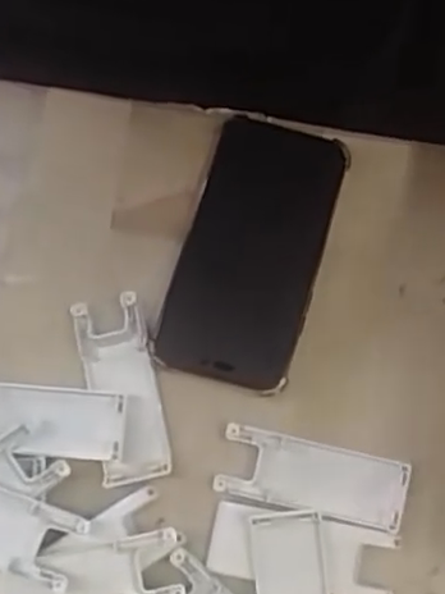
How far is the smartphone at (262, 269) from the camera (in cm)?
44.3
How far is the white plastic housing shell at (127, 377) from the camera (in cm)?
43.1
